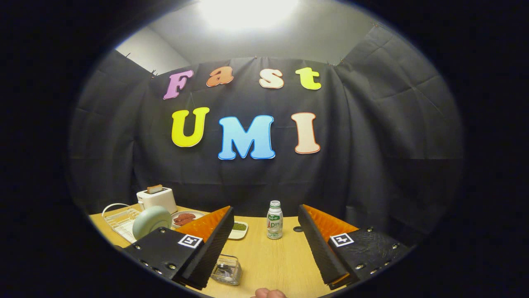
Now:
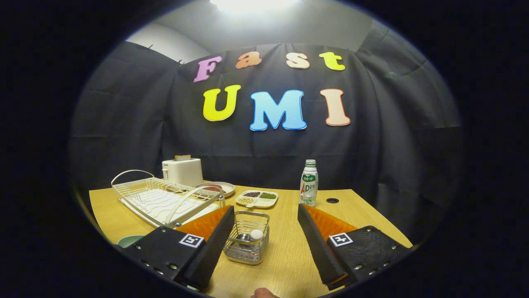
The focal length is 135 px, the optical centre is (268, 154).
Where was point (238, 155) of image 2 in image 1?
[207, 182]
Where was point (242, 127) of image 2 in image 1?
[211, 155]
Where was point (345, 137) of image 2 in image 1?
[314, 164]
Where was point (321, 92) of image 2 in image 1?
[293, 116]
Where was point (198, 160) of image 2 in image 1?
[170, 191]
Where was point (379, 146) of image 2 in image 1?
[349, 171]
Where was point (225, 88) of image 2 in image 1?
[194, 110]
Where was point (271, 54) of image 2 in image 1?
[245, 71]
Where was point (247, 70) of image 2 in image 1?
[217, 90]
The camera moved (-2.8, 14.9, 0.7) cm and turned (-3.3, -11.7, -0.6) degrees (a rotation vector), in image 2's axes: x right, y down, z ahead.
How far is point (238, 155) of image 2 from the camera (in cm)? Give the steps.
In image 1: (207, 182)
Lens distortion: too large to triangulate
Depth by eye ≈ 84.3 cm
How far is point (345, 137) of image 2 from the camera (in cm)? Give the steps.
In image 1: (314, 164)
Lens distortion: too large to triangulate
Depth by eye ≈ 72.0 cm
